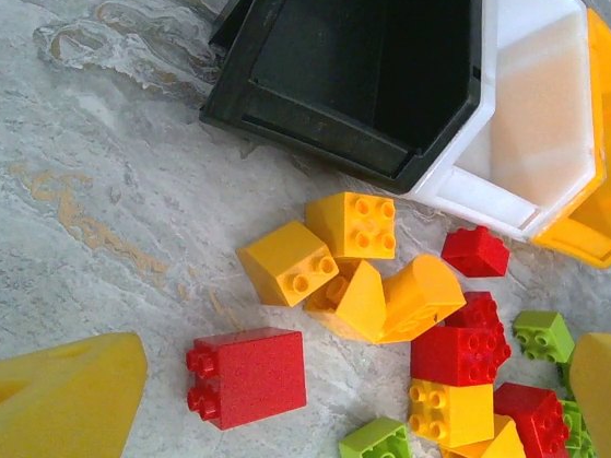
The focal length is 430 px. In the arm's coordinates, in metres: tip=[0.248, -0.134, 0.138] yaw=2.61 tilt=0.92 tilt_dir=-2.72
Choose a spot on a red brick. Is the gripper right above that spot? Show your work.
Red brick: pixel (246, 376)
Where the gripper would land: (186, 333)
Gap right in the picture ≈ 0.016 m
Gap up in the picture ≈ -0.016 m
Picture right, in the arm's axes = (cos(yaw), sin(yaw)) = (cos(2.61), sin(2.61)) = (-0.862, 0.507)
Picture up, in the arm's axes = (-sin(yaw), cos(yaw)) = (-0.507, -0.862)
Move = gap right × picture right + gap up × picture up = 0.016 × (-0.862, 0.507) + (-0.016) × (-0.507, -0.862) = (-0.006, 0.022) m
Goal = tip + move = (0.248, -0.134) + (-0.006, 0.022) = (0.242, -0.112) m
Length of the move = √((-0.006)² + 0.022²) = 0.023 m
Lined up (within 0.02 m)? 0.023 ≥ 0.02, so no
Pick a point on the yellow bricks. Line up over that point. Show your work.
Yellow bricks: pixel (363, 301)
Where the gripper would land: (186, 333)
Gap right in the picture ≈ 0.075 m
Gap up in the picture ≈ 0.014 m
Picture right, in the arm's axes = (cos(yaw), sin(yaw)) = (cos(2.61), sin(2.61)) = (-0.862, 0.507)
Picture up, in the arm's axes = (-sin(yaw), cos(yaw)) = (-0.507, -0.862)
Move = gap right × picture right + gap up × picture up = 0.075 × (-0.862, 0.507) + 0.014 × (-0.507, -0.862) = (-0.072, 0.026) m
Goal = tip + move = (0.248, -0.134) + (-0.072, 0.026) = (0.176, -0.108) m
Length of the move = √((-0.072)² + 0.026²) = 0.077 m
Lined up already (within 0.02 m)? 0.077 ≥ 0.02, so no
